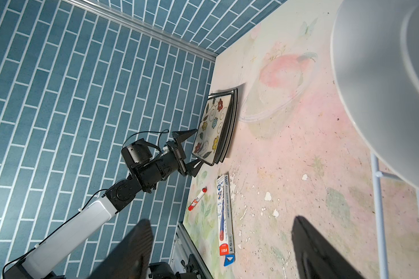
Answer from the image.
the round plate near <413, 80> alignment move from the gripper axis: 13.0 centimetres to the right, then 5.1 centimetres up.
forward distance from the gripper tips along the gripper's axis to the round plate near <413, 80>: 6.0 centimetres.
